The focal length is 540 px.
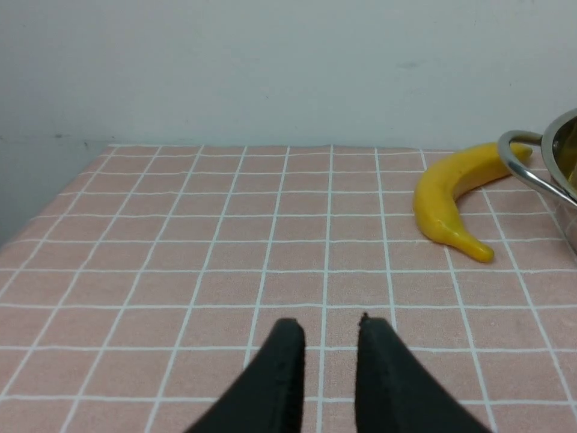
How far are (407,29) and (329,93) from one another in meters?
0.094

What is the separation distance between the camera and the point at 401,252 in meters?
0.409

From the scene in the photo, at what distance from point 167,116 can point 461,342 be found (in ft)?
1.237

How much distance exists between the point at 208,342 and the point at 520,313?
0.667 ft

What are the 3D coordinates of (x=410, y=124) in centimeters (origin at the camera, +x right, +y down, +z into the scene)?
(12.4, -9.3, 54.4)

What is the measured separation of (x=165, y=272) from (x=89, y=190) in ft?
0.503

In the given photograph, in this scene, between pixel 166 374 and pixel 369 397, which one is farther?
pixel 166 374

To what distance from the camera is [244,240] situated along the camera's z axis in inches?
17.06

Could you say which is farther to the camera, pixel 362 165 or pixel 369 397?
pixel 362 165

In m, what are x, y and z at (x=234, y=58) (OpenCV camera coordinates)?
(-0.051, -0.150, 0.522)

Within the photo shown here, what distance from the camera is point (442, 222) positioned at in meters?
0.405

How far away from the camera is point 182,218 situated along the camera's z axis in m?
0.464

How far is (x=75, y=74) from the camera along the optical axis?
1.805 feet

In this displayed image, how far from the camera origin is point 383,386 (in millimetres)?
86

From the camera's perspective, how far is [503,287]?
37.1cm

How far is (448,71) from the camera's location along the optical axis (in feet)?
1.670

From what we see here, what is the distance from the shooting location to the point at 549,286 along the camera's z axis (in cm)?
36.9

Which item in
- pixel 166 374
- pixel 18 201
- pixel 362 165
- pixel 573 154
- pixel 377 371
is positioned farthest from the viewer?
pixel 18 201

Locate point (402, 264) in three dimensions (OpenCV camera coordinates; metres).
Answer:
(0.085, 0.035, 0.398)

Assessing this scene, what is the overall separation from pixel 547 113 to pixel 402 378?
1.684 ft

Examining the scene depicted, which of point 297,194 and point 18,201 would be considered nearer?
point 297,194

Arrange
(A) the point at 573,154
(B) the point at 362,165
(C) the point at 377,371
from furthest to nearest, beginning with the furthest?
1. (B) the point at 362,165
2. (A) the point at 573,154
3. (C) the point at 377,371

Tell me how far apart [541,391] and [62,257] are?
347 mm
